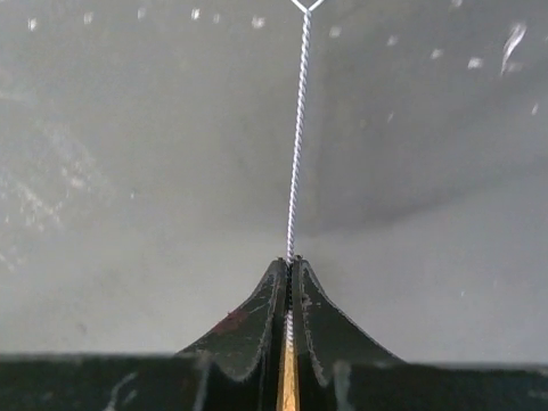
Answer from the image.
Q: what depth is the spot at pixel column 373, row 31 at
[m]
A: 0.120 metres, roughly.
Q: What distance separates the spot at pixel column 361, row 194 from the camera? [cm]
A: It's about 15.0 centimetres away.
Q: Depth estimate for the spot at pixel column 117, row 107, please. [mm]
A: Roughly 139 millimetres.
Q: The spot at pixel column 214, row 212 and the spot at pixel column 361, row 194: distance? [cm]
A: Roughly 5.2 centimetres.
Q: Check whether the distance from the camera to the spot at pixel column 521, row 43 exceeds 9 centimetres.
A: Yes
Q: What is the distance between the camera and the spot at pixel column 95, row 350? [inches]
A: Estimated at 8.3 inches.
